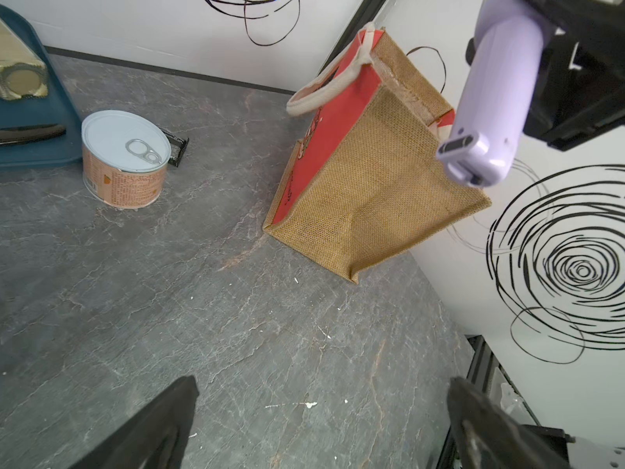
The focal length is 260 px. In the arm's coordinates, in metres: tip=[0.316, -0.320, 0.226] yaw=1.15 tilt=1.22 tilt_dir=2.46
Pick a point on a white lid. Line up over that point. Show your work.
White lid: at (112, 129)
Going straight down, the gripper lands at: (181, 430)
Gap right in the picture ≈ -0.151 m
Gap up in the picture ≈ 0.226 m
Picture right, in the arm's axes = (cos(yaw), sin(yaw)) = (cos(1.15), sin(1.15)) = (0.408, 0.913)
Picture up, in the arm's axes = (-sin(yaw), cos(yaw)) = (-0.913, 0.408)
Move = gap right × picture right + gap up × picture up = -0.151 × (0.408, 0.913) + 0.226 × (-0.913, 0.408) = (-0.268, -0.046) m
New position = tip + move = (0.316, -0.320) + (-0.268, -0.046) = (0.048, -0.366) m
Distance to move = √((-0.268)² + (-0.046)²) = 0.272 m
Already lined up (within 0.02 m)? 0.272 ≥ 0.02, so no
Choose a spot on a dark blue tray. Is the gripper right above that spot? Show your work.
Dark blue tray: at (65, 150)
Going straight down, the gripper lands at: (181, 430)
Gap right in the picture ≈ -0.190 m
Gap up in the picture ≈ 0.225 m
Picture right, in the arm's axes = (cos(yaw), sin(yaw)) = (cos(1.15), sin(1.15)) = (0.408, 0.913)
Picture up, in the arm's axes = (-sin(yaw), cos(yaw)) = (-0.913, 0.408)
Move = gap right × picture right + gap up × picture up = -0.190 × (0.408, 0.913) + 0.225 × (-0.913, 0.408) = (-0.283, -0.082) m
New position = tip + move = (0.316, -0.320) + (-0.283, -0.082) = (0.033, -0.402) m
Distance to move = √((-0.283)² + (-0.082)²) = 0.295 m
Lined up (within 0.02 m)? 0.295 ≥ 0.02, so no
